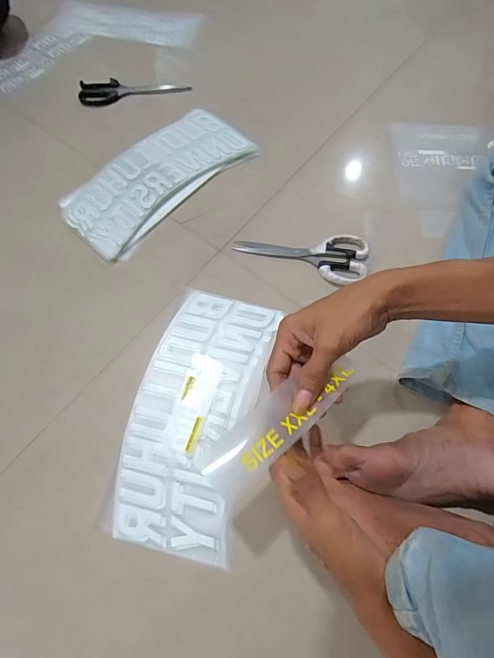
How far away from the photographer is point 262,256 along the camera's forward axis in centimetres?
57.4

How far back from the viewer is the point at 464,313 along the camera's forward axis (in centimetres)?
33.9

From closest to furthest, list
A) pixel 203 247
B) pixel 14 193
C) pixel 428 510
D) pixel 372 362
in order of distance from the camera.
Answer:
pixel 428 510, pixel 372 362, pixel 203 247, pixel 14 193

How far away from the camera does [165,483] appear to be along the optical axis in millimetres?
446

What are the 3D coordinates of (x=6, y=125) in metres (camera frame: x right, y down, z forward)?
(-0.454, -0.385, 0.715)

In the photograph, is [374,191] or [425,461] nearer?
[425,461]

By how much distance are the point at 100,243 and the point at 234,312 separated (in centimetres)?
23.2

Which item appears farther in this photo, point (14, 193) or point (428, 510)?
point (14, 193)

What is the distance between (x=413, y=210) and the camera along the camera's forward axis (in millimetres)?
611

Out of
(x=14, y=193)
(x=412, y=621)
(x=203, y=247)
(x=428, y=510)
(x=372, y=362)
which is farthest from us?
(x=14, y=193)

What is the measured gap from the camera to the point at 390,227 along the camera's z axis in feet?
1.898

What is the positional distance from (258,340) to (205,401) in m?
0.109

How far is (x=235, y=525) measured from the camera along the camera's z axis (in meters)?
0.430

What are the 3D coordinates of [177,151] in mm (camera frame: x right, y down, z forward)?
(-117, -301, 640)

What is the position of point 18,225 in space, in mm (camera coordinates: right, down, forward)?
(-404, -183, 668)

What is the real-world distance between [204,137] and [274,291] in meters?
0.310

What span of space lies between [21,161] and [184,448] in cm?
61.6

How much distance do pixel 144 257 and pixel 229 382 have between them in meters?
0.232

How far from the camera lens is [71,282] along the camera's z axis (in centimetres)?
56.6

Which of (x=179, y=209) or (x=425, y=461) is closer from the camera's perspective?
(x=425, y=461)

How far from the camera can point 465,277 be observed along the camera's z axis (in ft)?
1.054

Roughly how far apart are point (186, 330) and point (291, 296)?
0.535 ft

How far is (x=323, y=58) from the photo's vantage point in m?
1.271
